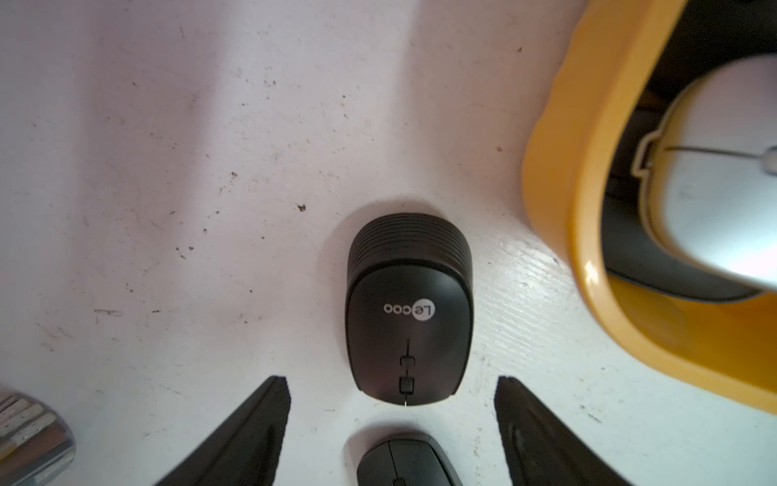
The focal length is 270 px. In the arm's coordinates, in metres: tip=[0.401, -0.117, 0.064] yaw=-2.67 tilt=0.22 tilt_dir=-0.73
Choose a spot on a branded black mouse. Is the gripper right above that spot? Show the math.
Branded black mouse: pixel (410, 312)
Where the gripper would land: (394, 346)
Gap right in the picture: about 0.008 m
Gap up in the picture: about 0.017 m
Picture right, in the arm's axes = (cos(yaw), sin(yaw)) = (cos(-2.67), sin(-2.67)) = (-0.891, -0.454)
Picture up, in the arm's axes = (-sin(yaw), cos(yaw)) = (0.454, -0.891)
Move = gap right * picture right + gap up * picture up = 0.008 * (-0.891, -0.454) + 0.017 * (0.454, -0.891) = (0.001, -0.019) m
Goal = tip + move = (0.401, -0.117) + (0.001, -0.019) = (0.402, -0.136) m
Length of the move = sqrt(0.001^2 + (-0.019)^2) = 0.019 m
Lined up (within 0.02 m)? 0.019 < 0.02, so yes
